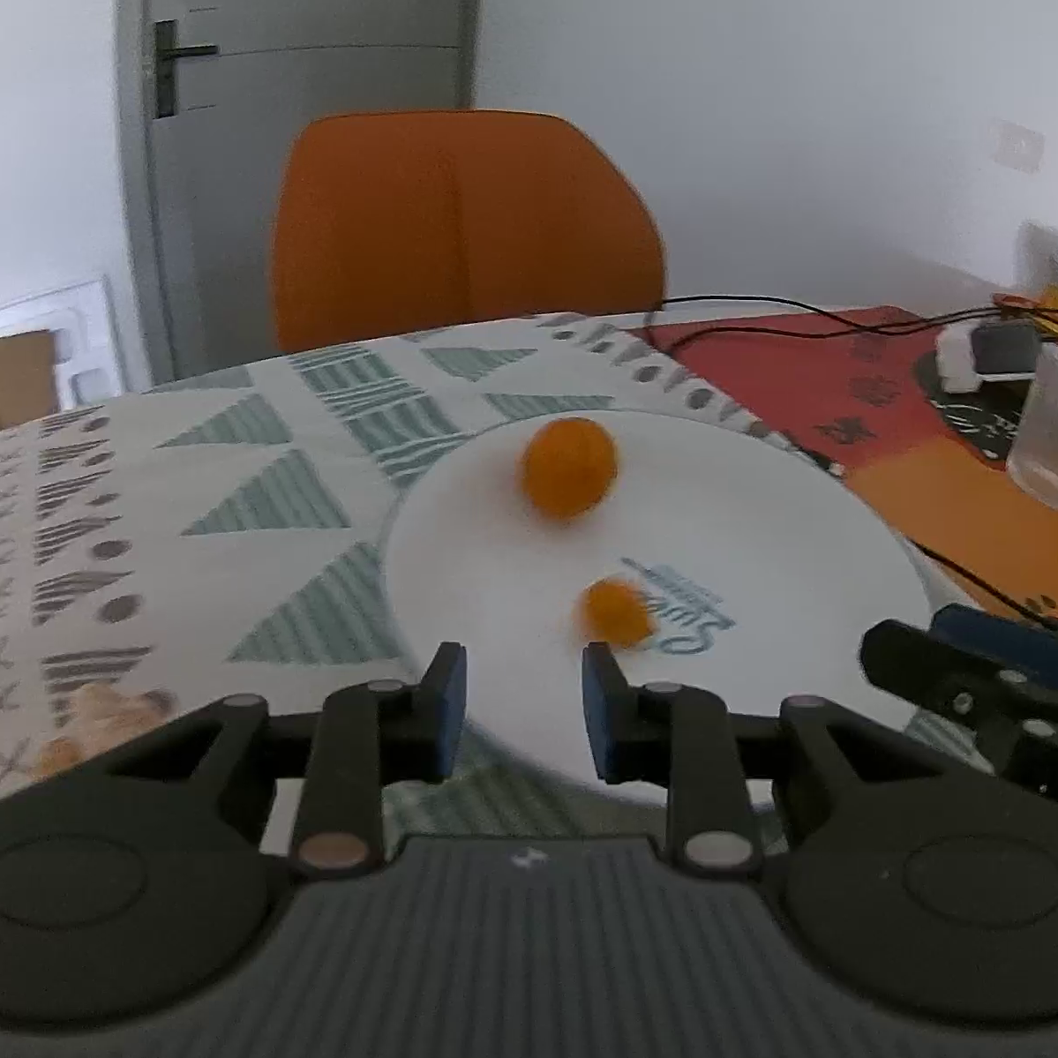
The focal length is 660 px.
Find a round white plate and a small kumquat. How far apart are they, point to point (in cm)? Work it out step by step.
Round white plate: at (870, 550), depth ≈ 24.8 cm
Small kumquat: at (616, 613), depth ≈ 22.8 cm
Offset in the image plane ≈ 11.4 cm
Depth offset = 24.8 - 22.8 = 2.0 cm
Distance = √(offset in the image plane² + depth offset²) = √(11.4² + 2.0²) = 11.6 cm
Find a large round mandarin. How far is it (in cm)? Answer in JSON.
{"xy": [567, 468], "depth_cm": 26.8}
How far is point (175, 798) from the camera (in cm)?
6.3
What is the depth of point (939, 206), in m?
0.634
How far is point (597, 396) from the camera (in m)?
0.399
